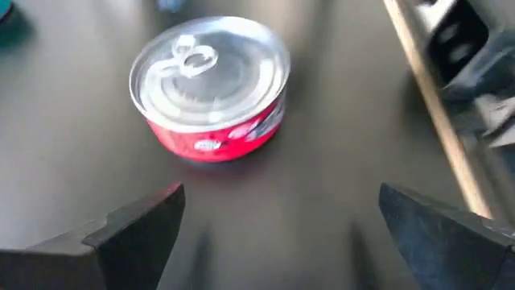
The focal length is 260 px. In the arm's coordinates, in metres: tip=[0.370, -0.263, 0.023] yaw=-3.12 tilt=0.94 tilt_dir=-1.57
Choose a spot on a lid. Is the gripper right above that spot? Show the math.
Lid: at (210, 72)
Going straight down, the gripper lands at: (278, 215)
Offset right in the picture ≈ -0.035 m
Offset up in the picture ≈ 0.055 m
Picture right, in the arm's axes = (cos(yaw), sin(yaw)) = (cos(-3.12), sin(-3.12)) = (-1.000, -0.022)
Picture up, in the arm's axes = (-sin(yaw), cos(yaw)) = (0.022, -1.000)
Move = offset right × picture right + offset up × picture up = -0.035 × (-1.000, -0.022) + 0.055 × (0.022, -1.000) = (0.036, -0.054) m
Target = tip + move = (0.370, -0.263) + (0.036, -0.054) = (0.406, -0.317) m
Distance to move = √(0.036² + (-0.054)²) = 0.065 m
Lined up (within 0.02 m)? 0.065 ≥ 0.02, so no
